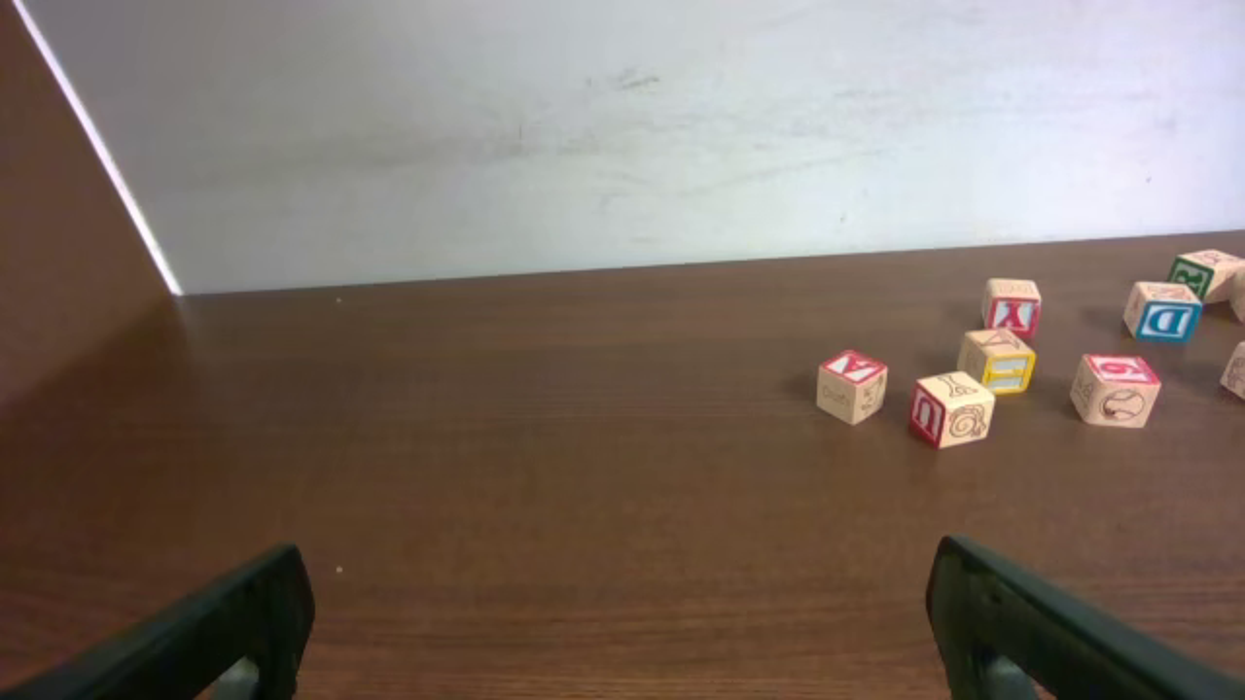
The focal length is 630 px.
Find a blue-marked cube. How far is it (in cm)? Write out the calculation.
Location: (1164, 304)
Edges: (1163, 284), (1163, 341)
Size in pixels = 341 - 284 = 57 px
True size ≈ 3.9 cm
Distance from the camera = focal length × true size / size in pixels = 630 × 3.9 / 57 = 43.1 cm
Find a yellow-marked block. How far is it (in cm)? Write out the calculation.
Location: (996, 356)
Edges: (965, 337), (1030, 380)
Size in pixels = √((1030 - 965)² + (380 - 337)²) = 78 px
True size ≈ 4.6 cm
Distance from the camera = focal length × true size / size in pixels = 630 × 4.6 / 78 = 37.2 cm
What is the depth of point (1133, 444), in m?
0.348
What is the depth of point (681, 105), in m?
0.555
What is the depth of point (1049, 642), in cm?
6.9
